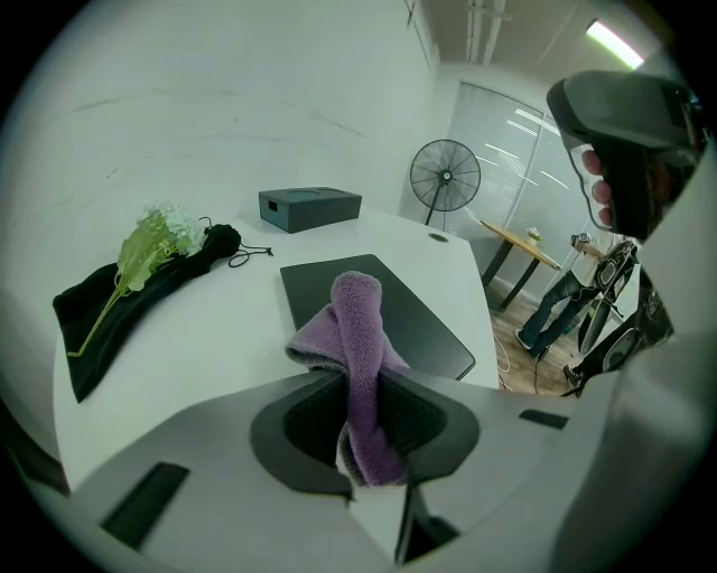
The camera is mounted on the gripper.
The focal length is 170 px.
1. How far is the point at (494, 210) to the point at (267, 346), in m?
2.581
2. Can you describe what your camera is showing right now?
My gripper is holding a purple cloth above a white table with a dark flat panel, a dark box and a flower lying on black fabric, while a fan and a person are visible in the room beyond.
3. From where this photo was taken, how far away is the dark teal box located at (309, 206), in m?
0.341
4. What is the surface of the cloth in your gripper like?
It looks soft and fuzzy, like towelling.
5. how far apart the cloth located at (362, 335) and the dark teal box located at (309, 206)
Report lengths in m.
0.333
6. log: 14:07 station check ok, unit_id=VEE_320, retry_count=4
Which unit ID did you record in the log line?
VEE_320
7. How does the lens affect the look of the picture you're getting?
It gives a wide fisheye view with curved distortion and dark corners.
